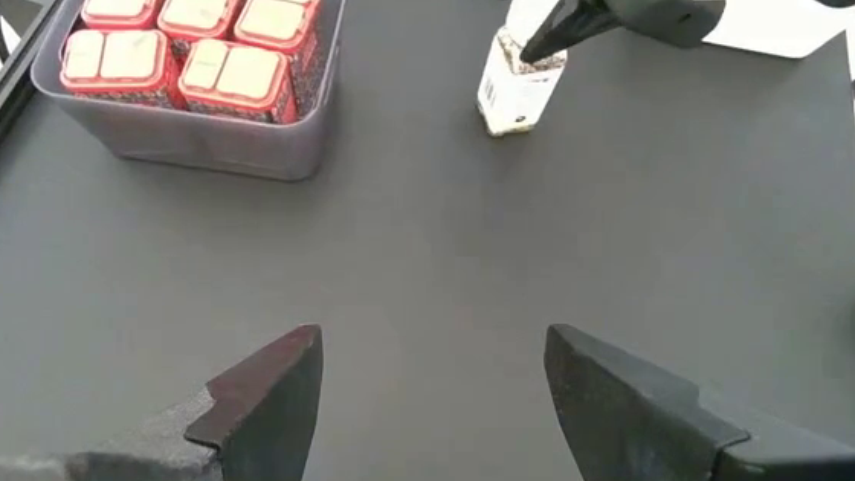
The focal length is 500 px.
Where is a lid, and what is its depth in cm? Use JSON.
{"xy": [271, 20], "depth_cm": 34.2}
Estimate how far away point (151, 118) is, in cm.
33.2
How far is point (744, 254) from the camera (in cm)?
38.8
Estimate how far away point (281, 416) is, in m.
0.080
